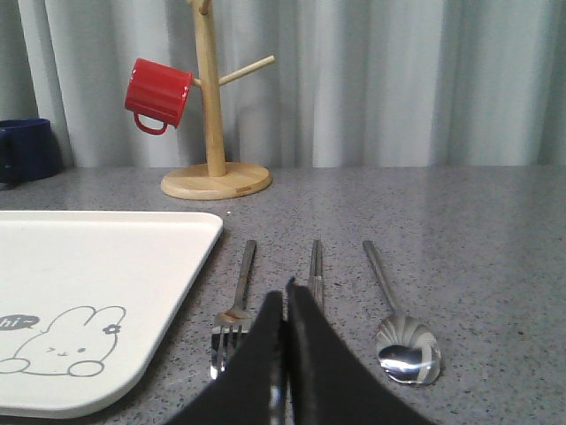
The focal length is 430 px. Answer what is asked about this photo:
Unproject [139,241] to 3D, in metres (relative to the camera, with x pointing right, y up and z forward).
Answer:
(-0.137, -0.038, 0.423)

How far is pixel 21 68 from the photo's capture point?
0.697 m

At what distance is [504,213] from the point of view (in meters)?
0.474

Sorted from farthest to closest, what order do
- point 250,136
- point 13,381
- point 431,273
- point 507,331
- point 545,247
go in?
point 250,136 > point 545,247 > point 431,273 > point 507,331 > point 13,381

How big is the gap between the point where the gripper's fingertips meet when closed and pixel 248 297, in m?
0.217

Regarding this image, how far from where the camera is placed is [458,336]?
0.280 metres

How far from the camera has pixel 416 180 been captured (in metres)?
0.597

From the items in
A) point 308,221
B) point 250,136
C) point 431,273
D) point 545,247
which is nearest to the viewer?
point 431,273

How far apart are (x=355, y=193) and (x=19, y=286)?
0.371 meters

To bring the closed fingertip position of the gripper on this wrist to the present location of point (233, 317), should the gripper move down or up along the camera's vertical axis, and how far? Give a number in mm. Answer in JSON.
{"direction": "down", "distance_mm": 40}

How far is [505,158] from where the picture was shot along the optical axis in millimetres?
653

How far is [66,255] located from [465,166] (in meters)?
0.550

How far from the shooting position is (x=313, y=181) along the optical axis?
60.2cm

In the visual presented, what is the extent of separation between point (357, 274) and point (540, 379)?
146 mm

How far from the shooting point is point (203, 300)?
1.067 feet

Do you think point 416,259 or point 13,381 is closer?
point 13,381

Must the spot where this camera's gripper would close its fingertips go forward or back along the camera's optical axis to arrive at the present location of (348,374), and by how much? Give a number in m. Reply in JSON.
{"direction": "back", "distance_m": 0.042}

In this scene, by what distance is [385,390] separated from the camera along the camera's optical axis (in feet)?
0.228

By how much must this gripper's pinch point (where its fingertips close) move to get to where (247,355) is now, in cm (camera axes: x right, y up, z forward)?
(-0.9, 0.3, -3.5)

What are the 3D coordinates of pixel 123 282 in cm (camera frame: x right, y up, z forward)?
(-12.6, -6.4, 35.1)

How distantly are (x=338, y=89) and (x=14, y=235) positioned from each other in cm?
44.2

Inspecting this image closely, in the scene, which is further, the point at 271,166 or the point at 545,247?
the point at 271,166

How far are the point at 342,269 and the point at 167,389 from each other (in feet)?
0.571

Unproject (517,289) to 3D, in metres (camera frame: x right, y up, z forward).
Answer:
(0.178, -0.066, 0.330)

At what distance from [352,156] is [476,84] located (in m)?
0.199

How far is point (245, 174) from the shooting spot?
59.7cm

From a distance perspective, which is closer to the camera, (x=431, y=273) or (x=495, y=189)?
(x=431, y=273)
